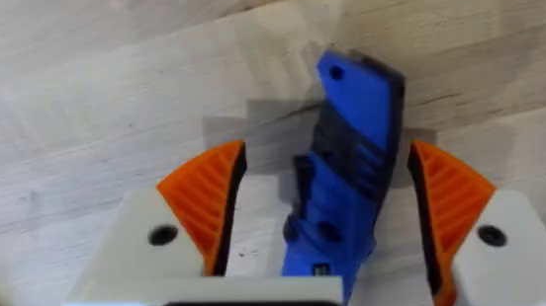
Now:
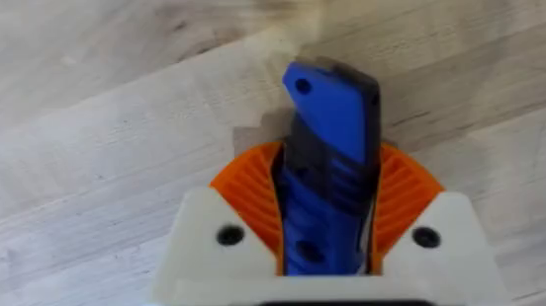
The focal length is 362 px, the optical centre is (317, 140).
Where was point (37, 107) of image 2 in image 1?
[77, 48]
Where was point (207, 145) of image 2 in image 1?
[239, 104]
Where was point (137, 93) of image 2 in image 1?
[178, 44]
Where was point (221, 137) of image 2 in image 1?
[254, 98]
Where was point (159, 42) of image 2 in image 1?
out of view
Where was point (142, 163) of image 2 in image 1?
[174, 116]
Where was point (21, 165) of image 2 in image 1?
[54, 106]
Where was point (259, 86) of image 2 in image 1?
[298, 49]
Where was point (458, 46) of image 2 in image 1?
[498, 30]
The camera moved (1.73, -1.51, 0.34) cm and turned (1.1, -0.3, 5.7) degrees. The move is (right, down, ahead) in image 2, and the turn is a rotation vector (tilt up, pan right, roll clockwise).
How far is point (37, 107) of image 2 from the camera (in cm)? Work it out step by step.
In image 1: (77, 48)
Lens distortion: small
Without the rotation = (77, 48) rotated by (-1.1, 0.3, -5.7) degrees = (73, 80)
Disparity in x = 73 - 37 = 36 px
Pixels from centre = 73 - 317 = -244 px
Depth = (focal length * move right - pixels from centre * move ahead) / disparity = (362 * 1.73 - (-244) * 0.34) / 36 = (626.26 - (-82.96)) / 36 = 709.22 / 36 = 19.7 cm
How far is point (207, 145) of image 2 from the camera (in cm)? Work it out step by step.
In image 1: (239, 104)
Lens distortion: small
Without the rotation = (239, 104) rotated by (-1.1, 0.3, -5.7) degrees = (238, 119)
Disparity in x = 238 - 207 = 31 px
Pixels from centre = 238 - 317 = -79 px
Depth = (focal length * move right - pixels from centre * move ahead) / disparity = (362 * 1.73 - (-79) * 0.34) / 31 = (626.26 - (-26.86)) / 31 = 653.12 / 31 = 21.1 cm
